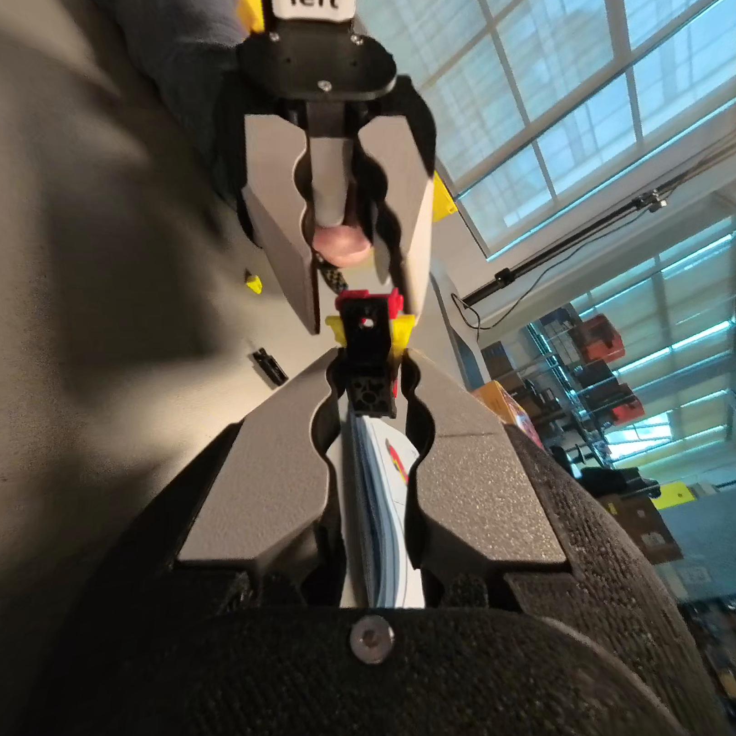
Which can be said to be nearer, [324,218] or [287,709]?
[287,709]

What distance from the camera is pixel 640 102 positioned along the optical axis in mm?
2755

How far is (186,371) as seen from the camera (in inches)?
6.13

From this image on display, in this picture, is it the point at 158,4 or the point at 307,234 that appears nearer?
the point at 307,234

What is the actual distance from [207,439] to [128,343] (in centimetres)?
4.7

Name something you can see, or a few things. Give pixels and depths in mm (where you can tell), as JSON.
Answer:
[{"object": "assembly", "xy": [365, 339], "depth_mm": 121}, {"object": "orange box", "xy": [505, 411]}]

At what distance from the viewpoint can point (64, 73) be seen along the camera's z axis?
0.19 metres

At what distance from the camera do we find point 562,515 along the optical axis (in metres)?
0.07

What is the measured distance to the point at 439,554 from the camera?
0.07 m

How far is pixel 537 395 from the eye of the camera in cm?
429.4

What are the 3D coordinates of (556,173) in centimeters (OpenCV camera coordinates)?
(156.4, -159.6, 307.1)

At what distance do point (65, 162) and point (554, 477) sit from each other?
0.707 ft

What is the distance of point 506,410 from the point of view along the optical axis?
1.477 ft

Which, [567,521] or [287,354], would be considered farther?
[287,354]

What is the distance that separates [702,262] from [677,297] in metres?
0.45

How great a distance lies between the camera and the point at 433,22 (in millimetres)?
2328

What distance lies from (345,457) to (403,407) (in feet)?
0.37

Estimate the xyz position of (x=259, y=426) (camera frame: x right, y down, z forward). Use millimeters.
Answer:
(-28, 15, 95)
